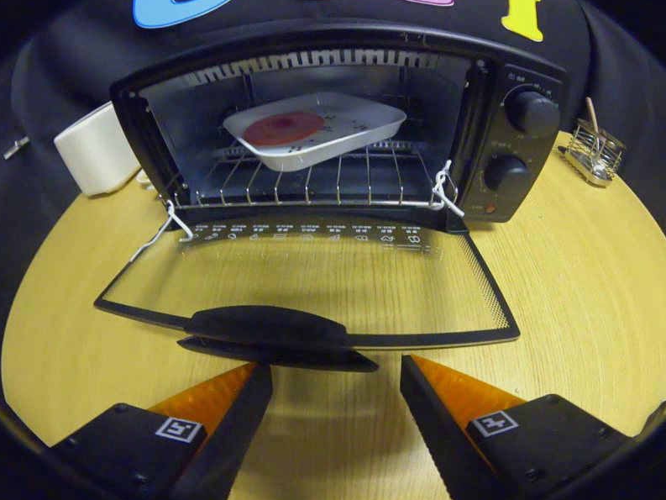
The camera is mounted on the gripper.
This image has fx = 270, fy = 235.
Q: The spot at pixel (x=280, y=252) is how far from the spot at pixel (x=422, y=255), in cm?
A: 12.7 centimetres
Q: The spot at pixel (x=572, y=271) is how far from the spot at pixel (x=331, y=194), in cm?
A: 26.6 centimetres
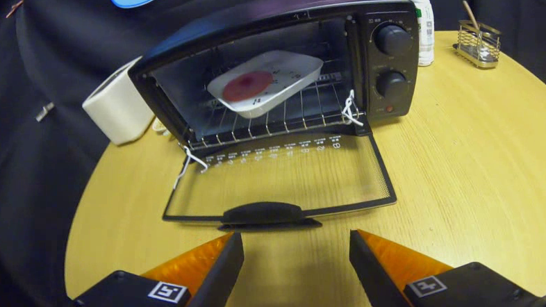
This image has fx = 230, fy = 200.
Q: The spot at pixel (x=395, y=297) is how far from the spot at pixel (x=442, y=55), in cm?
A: 57.5 centimetres
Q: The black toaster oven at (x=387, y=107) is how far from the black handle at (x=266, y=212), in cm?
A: 20.3 centimetres
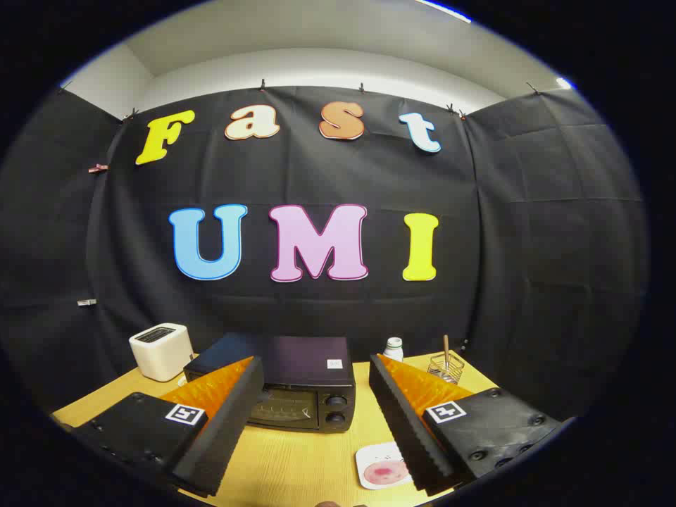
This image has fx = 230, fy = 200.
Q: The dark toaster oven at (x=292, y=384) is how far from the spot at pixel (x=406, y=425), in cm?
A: 32.0 centimetres
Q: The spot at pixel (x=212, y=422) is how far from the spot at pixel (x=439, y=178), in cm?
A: 117.5 centimetres
